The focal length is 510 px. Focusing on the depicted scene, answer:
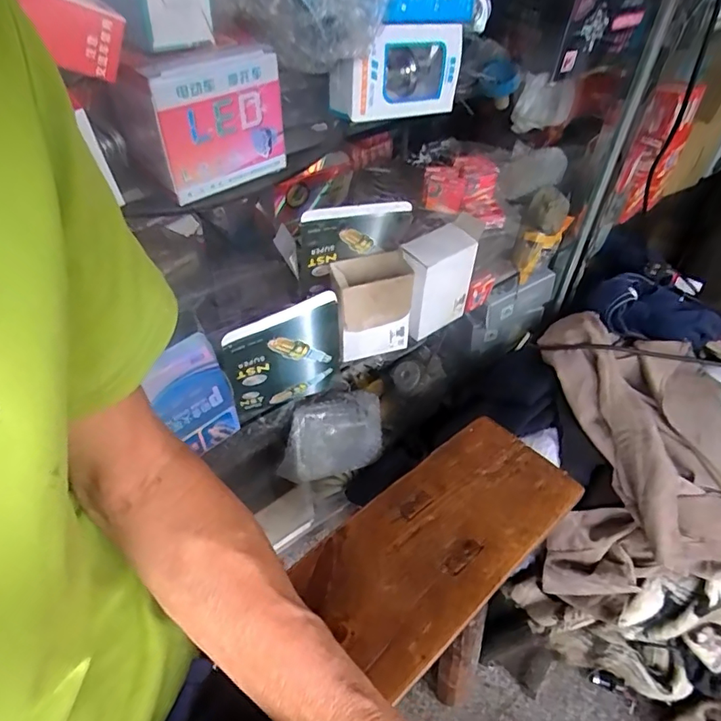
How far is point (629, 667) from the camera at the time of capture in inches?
28.03

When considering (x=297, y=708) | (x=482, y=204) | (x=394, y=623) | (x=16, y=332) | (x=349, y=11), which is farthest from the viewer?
(x=482, y=204)

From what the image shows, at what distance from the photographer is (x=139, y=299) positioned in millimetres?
254

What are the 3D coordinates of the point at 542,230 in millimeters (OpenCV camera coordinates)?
(273, -196, 774)

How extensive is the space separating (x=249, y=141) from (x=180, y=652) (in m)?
0.352

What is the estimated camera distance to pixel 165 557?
0.290 metres

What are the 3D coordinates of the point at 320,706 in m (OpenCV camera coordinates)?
(-0.019, 0.166, 0.247)

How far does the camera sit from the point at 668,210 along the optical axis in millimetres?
1148

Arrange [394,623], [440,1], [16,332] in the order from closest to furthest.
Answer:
1. [16,332]
2. [440,1]
3. [394,623]

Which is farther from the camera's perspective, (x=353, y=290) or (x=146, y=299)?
(x=353, y=290)

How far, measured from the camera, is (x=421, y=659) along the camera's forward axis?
44.4 cm

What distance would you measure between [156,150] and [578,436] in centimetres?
65.5

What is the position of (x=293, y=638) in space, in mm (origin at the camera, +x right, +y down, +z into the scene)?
(-34, 142, 263)

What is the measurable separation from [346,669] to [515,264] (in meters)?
0.691

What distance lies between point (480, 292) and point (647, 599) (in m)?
0.464

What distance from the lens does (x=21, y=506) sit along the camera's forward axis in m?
0.185

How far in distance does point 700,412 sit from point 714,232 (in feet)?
1.808

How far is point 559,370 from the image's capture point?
2.557 ft

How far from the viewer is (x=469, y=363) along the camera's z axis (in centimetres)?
93.8

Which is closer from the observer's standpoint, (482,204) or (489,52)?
(489,52)

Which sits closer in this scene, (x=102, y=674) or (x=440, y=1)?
(x=102, y=674)

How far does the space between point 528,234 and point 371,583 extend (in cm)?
54.4

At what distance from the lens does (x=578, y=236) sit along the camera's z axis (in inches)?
34.33
